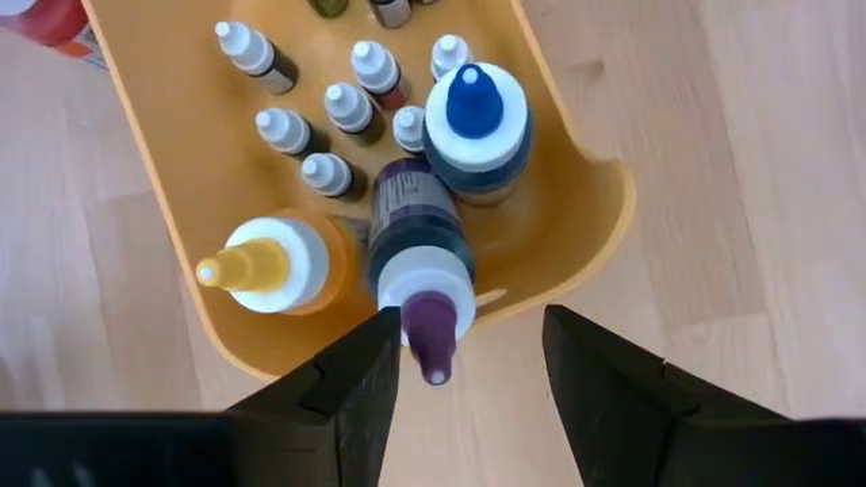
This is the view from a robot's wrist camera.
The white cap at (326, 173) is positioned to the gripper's left.
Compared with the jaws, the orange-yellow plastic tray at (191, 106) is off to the left.
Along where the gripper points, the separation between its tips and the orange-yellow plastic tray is 86 millimeters.
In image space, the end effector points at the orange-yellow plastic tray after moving up.
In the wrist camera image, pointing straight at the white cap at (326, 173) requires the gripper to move up.
